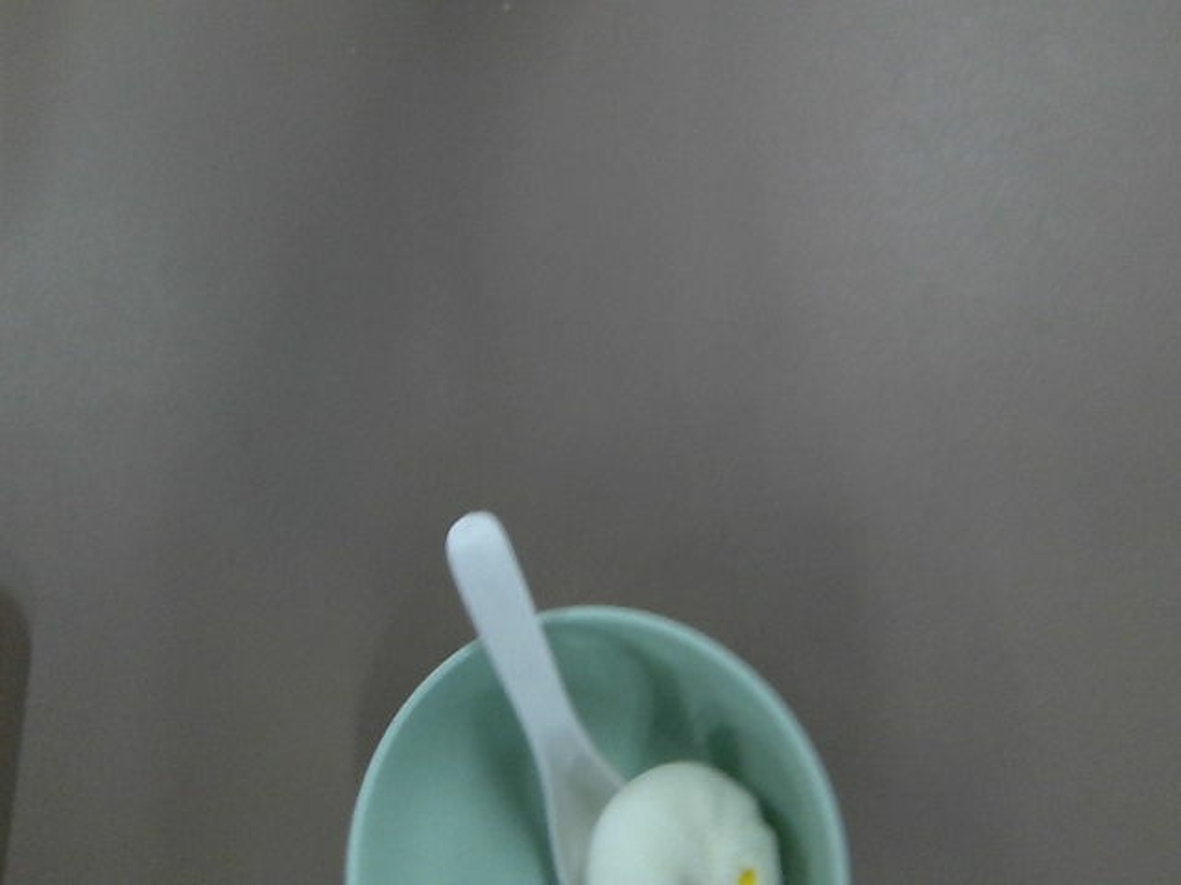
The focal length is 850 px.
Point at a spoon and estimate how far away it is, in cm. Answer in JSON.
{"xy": [515, 644], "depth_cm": 24.7}
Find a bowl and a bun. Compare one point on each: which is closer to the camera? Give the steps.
Bowl: at (414, 773), depth ≈ 24.7 cm
Bun: at (683, 832), depth ≈ 22.3 cm
Compare the depths: 22.3 < 24.7
Closer to the camera: bun
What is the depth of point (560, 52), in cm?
35.8
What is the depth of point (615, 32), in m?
0.35
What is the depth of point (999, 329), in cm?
29.5
